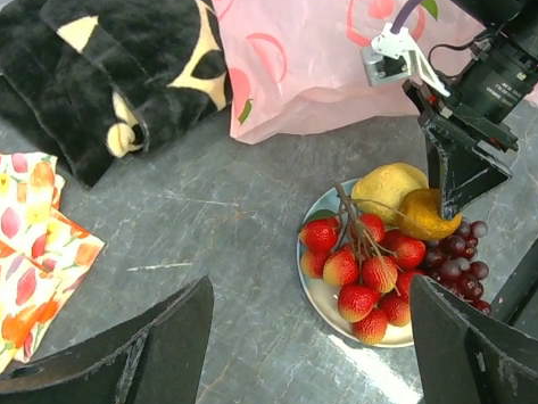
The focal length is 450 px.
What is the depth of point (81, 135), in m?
0.491
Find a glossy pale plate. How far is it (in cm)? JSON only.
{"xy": [322, 294], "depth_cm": 50.5}
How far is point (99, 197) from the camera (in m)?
0.504
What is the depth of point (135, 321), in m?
0.102
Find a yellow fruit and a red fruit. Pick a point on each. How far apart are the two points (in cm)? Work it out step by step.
Yellow fruit: at (420, 222), depth: about 46.1 cm
Red fruit: at (357, 299), depth: about 45.0 cm
Gap in the image plane: about 10.2 cm
Depth gap = 46.1 - 45.0 = 1.1 cm
Straight-line distance = sqrt(gap in the image plane^2 + depth gap^2) = sqrt(10.2^2 + 1.1^2) = 10.3 cm
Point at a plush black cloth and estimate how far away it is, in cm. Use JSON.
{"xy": [107, 51], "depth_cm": 48.7}
